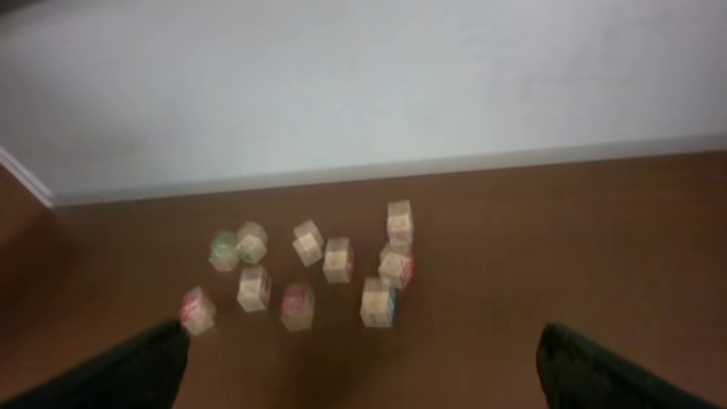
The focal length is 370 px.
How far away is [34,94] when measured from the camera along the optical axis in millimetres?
700

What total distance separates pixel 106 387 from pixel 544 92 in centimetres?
56.6

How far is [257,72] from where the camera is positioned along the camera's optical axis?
57.7cm

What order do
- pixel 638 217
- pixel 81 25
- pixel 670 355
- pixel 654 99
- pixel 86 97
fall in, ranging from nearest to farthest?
pixel 670 355 → pixel 638 217 → pixel 654 99 → pixel 81 25 → pixel 86 97

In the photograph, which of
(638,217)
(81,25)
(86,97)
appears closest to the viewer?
(638,217)

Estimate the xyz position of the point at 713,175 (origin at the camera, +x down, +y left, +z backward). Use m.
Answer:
(-0.034, -0.437, -0.451)

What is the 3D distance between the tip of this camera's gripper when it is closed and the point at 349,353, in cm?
33.0

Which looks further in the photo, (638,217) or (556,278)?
(638,217)

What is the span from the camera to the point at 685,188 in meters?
0.45

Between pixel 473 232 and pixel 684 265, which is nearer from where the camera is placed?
pixel 684 265

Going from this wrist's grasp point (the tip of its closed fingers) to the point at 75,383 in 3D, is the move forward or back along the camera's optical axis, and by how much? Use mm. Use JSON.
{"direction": "back", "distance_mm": 34}

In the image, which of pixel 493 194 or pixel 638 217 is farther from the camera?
pixel 493 194

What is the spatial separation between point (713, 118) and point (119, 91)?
92.3 cm

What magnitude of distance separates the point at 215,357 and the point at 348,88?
1.352ft

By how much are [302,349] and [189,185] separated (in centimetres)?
51.7

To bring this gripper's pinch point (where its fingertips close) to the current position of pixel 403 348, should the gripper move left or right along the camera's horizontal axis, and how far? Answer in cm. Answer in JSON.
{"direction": "right", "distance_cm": 4.6}

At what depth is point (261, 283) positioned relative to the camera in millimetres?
480

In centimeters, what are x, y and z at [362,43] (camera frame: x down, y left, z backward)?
(-22.3, -0.4, -51.3)

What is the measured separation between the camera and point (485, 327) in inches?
15.00

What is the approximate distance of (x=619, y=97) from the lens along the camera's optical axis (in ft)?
1.61

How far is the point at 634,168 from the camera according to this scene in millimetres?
494

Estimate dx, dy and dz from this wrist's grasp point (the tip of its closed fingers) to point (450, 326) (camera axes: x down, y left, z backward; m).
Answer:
(0.097, -0.096, -0.297)

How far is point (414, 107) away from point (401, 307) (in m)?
0.30

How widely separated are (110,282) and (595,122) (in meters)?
0.79

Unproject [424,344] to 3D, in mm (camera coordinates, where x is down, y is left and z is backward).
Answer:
(148, -67, -384)

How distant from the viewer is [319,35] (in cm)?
51.8

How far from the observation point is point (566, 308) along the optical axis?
1.225 ft
